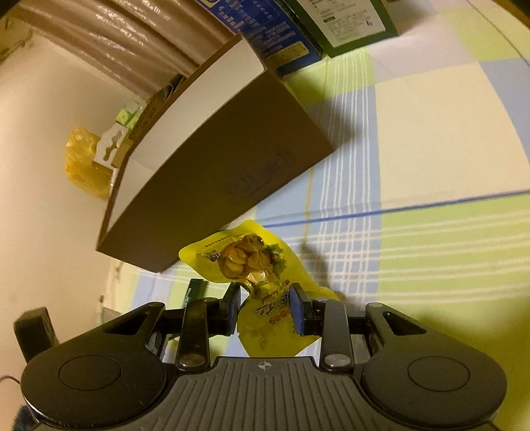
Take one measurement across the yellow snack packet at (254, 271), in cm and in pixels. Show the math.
True size ≈ 8.3 cm
Edge pixels: (225, 230), (307, 346)
Size in the image = √((307 − 225)² + (346 − 230)²) = 142 px
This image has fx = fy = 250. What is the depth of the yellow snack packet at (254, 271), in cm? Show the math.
Depth = focal length × true size ÷ size in the image = 250 × 8.3 ÷ 142 = 14.6 cm
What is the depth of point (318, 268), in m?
0.207
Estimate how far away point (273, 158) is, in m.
0.235
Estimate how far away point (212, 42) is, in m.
1.131
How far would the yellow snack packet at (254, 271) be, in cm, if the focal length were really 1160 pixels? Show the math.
Depth = focal length × true size ÷ size in the image = 1160 × 8.3 ÷ 142 = 67.8 cm
